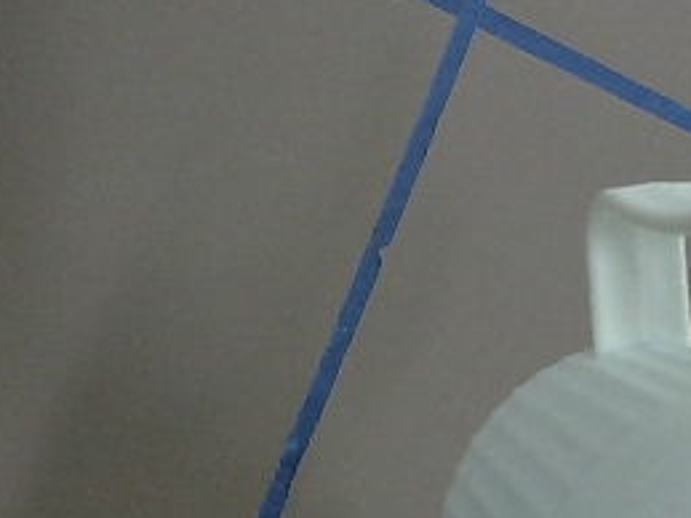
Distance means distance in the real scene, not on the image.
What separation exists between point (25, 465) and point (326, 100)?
0.545ft

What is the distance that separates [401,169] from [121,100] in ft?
0.379

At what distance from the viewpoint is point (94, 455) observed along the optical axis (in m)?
0.464

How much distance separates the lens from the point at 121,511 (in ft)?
1.555

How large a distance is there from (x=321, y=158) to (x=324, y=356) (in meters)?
0.079

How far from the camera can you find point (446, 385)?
528mm

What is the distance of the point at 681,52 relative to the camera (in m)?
0.544

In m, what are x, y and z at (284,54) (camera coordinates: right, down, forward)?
(-0.023, -0.075, 0.460)

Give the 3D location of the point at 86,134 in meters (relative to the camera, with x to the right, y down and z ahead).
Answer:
(-0.088, -0.043, 0.435)

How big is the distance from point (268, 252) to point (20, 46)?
11.8cm

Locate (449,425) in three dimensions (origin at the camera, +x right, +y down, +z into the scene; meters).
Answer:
(0.044, 0.070, 0.534)

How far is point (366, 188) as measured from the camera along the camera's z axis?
48.8cm

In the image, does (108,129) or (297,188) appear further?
(297,188)

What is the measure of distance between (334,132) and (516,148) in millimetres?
85

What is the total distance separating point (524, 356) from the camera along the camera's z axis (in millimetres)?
543

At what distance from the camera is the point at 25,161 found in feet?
1.405

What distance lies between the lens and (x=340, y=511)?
518 millimetres

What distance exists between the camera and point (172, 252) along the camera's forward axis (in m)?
0.459

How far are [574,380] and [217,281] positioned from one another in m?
0.264
